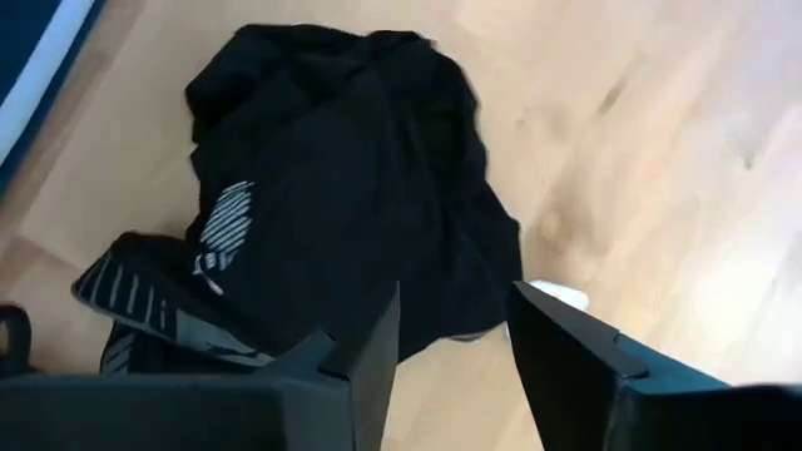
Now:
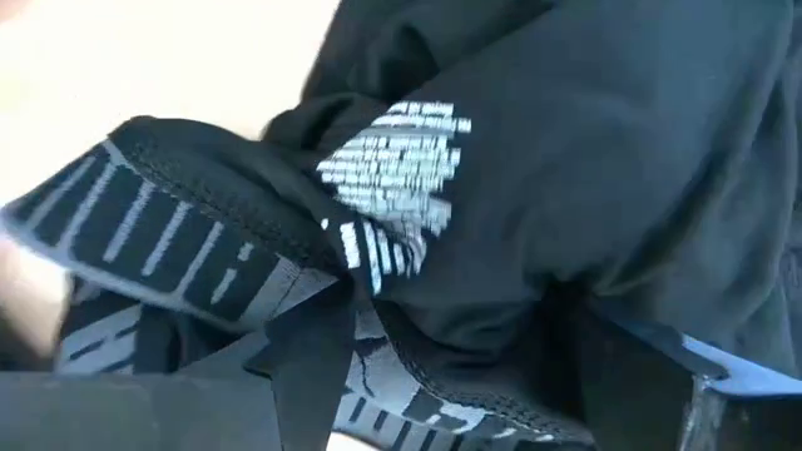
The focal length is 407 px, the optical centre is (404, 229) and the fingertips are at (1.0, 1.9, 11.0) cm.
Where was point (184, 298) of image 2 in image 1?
[150, 326]
